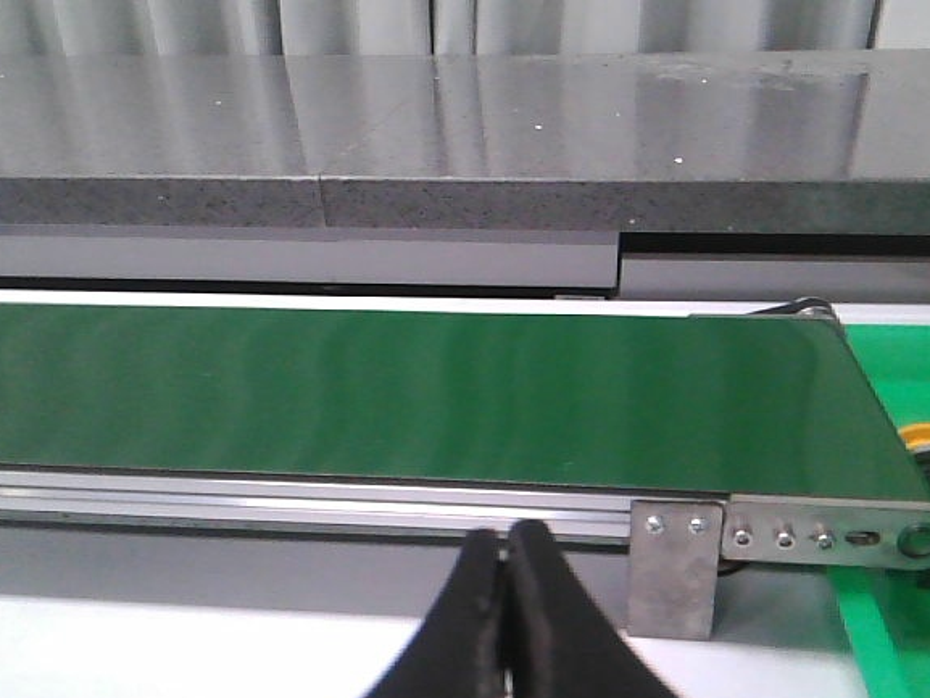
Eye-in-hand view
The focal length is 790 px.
(1) From the camera, how far is the metal bracket? Answer in cm. Reply in plain English.
Solution: Its depth is about 29.9 cm.
(2) width of the metal bracket? Answer in cm. Reply in plain English.
Solution: Approximately 3.3 cm.
(3) Estimate the camera's range to the green conveyor belt. Answer in cm. Reply in plain English.
Solution: It's 35.6 cm away.
(4) What is the Euclidean distance between the metal bracket near (676, 565) and the green conveyor belt near (424, 397)? Answer in cm. Reply in plain English.
Solution: Roughly 13.2 cm.
